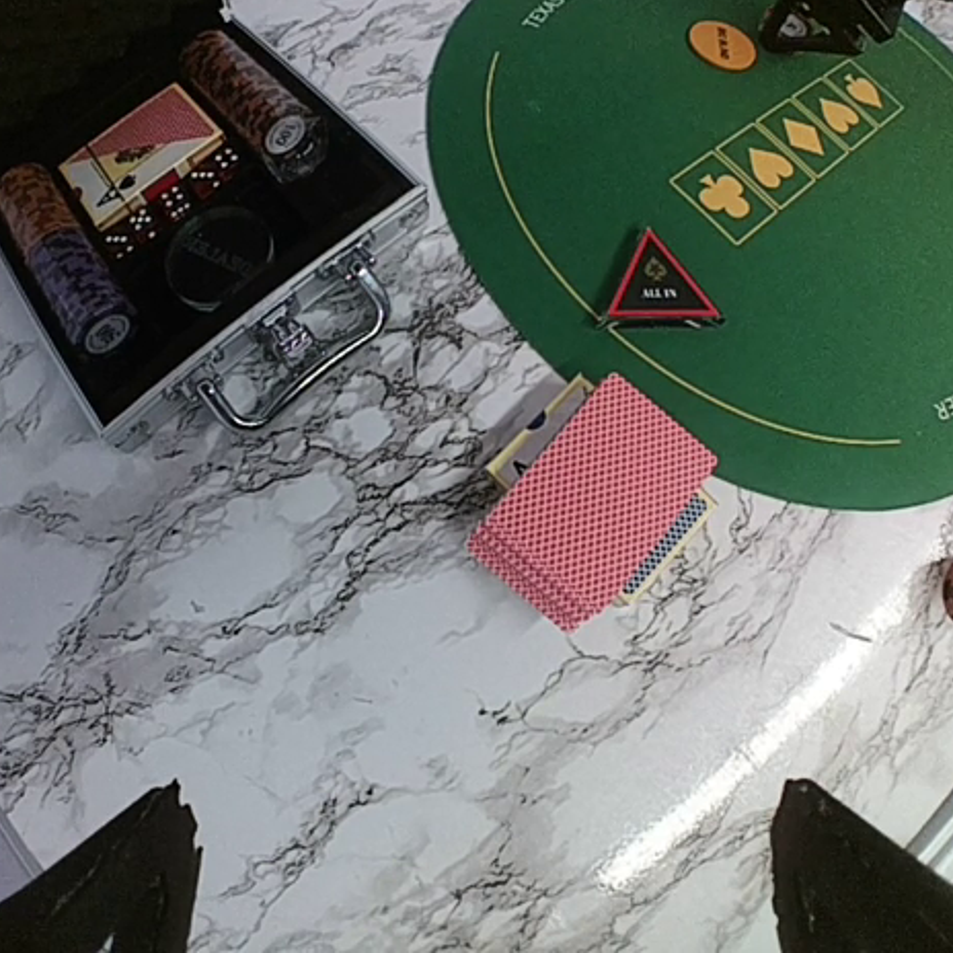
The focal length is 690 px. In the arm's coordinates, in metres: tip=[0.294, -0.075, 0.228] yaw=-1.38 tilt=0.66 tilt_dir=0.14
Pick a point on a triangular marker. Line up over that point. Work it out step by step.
Triangular marker: at (656, 284)
Where the gripper would land: (465, 697)
Gap right in the picture ≈ 0.103 m
Gap up in the picture ≈ 0.204 m
Picture right, in the arm's axes = (cos(yaw), sin(yaw)) = (cos(-1.38), sin(-1.38)) = (0.190, -0.982)
Picture up, in the arm's axes = (-sin(yaw), cos(yaw)) = (0.982, 0.190)
Move = gap right × picture right + gap up × picture up = 0.103 × (0.190, -0.982) + 0.204 × (0.982, 0.190) = (0.220, -0.062) m
Goal = tip + move = (0.294, -0.075) + (0.220, -0.062) = (0.514, -0.137) m
Length of the move = √(0.220² + (-0.062)²) = 0.229 m
Lined up before moving (within 0.02 m)? 0.229 ≥ 0.02, so no
